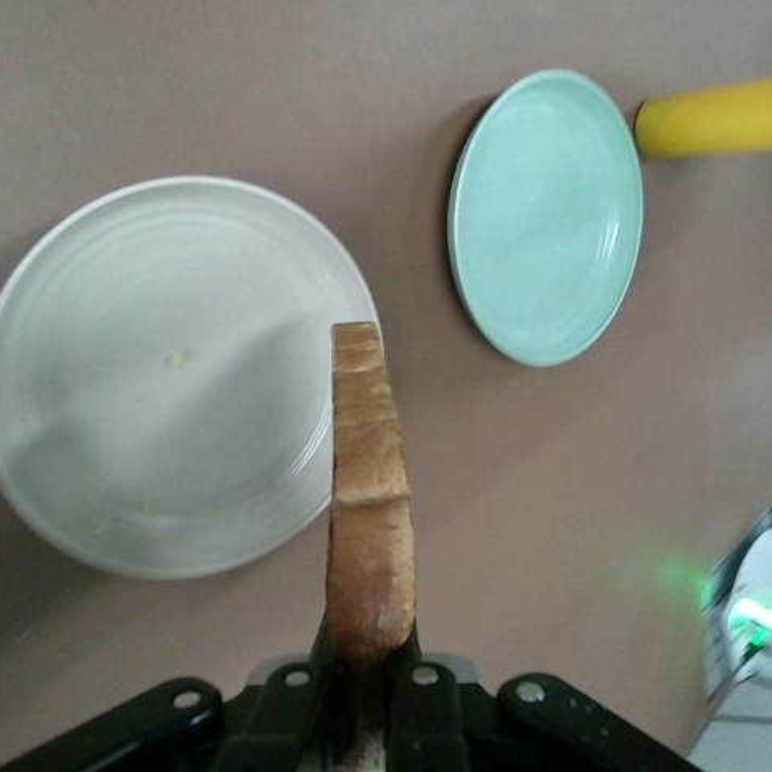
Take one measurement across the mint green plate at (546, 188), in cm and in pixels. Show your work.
True span: about 19.7 cm
Edges: (546, 71), (546, 365)
Span in pixels = 365 - 71 = 294 px
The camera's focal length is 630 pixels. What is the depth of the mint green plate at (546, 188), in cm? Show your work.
Depth = focal length * true span / span in pixels = 630 * 19.7 / 294 = 42.2 cm
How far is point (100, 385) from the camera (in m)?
0.29
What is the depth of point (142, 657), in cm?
33.8
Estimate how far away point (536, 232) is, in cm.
45.0
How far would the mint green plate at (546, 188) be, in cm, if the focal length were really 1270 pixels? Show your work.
Depth = focal length * true span / span in pixels = 1270 * 19.7 / 294 = 85.1 cm
